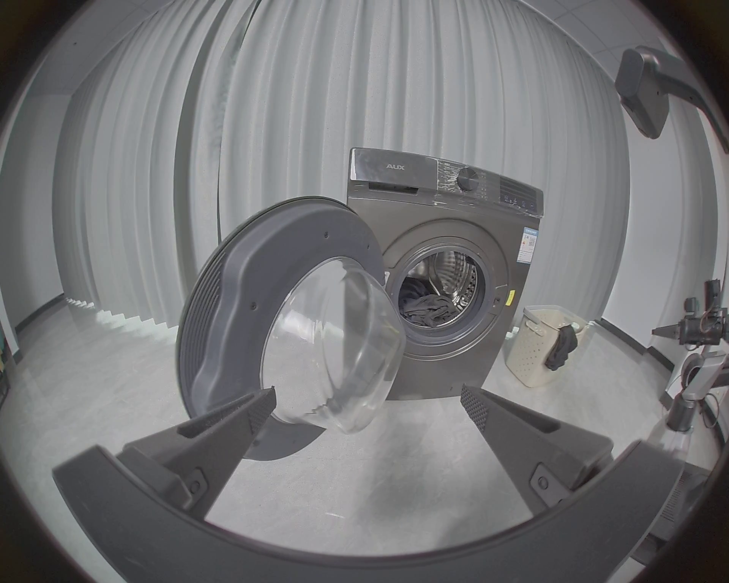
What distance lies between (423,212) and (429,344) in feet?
1.332

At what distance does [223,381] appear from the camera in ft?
0.496

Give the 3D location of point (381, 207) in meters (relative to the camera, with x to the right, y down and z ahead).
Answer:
(0.043, -0.202, 0.454)

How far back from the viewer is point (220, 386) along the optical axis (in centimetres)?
14.9

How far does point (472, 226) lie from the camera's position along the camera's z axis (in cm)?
47.8

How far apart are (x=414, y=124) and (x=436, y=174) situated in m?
0.638

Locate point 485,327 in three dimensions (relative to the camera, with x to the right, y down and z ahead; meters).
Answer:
(0.414, 0.125, 0.598)

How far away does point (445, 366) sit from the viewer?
0.647 meters

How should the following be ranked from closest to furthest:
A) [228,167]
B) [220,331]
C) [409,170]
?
[220,331] → [409,170] → [228,167]

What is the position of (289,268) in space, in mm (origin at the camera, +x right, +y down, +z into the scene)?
(-81, -25, 207)

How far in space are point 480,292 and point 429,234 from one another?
0.873 feet

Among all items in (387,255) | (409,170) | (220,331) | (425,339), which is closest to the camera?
(220,331)

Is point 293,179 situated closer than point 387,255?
No

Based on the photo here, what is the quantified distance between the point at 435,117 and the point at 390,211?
0.761 metres

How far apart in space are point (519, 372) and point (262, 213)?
1198 mm

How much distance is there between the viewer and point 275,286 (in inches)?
7.68

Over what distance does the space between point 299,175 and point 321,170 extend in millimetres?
112

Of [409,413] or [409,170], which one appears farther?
[409,413]

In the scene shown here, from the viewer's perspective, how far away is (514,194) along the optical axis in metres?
0.432

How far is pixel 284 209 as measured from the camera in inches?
7.79

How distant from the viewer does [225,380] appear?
0.154m

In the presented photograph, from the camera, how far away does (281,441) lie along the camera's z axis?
23.1 cm

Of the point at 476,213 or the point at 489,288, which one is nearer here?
the point at 476,213
